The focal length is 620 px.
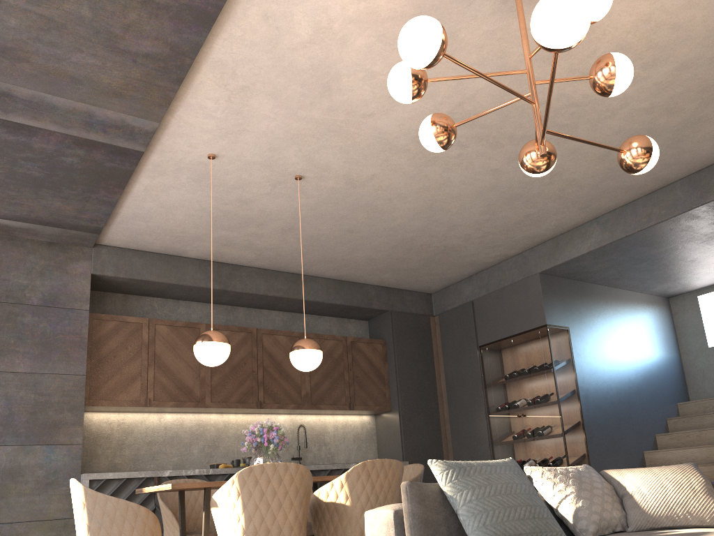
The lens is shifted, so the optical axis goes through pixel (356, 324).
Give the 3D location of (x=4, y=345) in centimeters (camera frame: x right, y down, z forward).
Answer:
(-294, 17, 514)

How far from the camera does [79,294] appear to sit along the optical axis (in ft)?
18.3

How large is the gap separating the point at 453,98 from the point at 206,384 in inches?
144

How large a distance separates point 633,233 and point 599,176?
79 centimetres

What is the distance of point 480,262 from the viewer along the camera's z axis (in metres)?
6.92

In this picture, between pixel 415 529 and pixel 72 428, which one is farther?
pixel 72 428

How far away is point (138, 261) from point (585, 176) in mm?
4135

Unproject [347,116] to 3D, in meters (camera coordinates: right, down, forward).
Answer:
(-0.06, -1.38, 4.07)

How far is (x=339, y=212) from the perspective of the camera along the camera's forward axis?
5463 millimetres

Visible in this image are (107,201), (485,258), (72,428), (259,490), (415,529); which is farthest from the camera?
(485,258)

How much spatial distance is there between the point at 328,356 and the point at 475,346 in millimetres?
1718

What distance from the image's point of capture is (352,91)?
383 centimetres

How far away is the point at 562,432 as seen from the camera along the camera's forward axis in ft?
19.9

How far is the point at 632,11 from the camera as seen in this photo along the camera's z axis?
10.9ft

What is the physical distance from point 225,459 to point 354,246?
2576 mm

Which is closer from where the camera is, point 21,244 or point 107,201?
point 107,201

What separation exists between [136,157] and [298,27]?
165cm

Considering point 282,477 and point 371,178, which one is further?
point 371,178

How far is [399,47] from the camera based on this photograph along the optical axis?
2364mm

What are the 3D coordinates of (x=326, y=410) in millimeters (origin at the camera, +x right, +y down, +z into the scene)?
(-335, 944, 6806)

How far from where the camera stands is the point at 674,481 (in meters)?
3.18

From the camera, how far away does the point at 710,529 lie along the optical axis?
2935 millimetres

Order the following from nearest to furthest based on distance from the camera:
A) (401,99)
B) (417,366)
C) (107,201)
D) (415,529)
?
(415,529), (401,99), (107,201), (417,366)
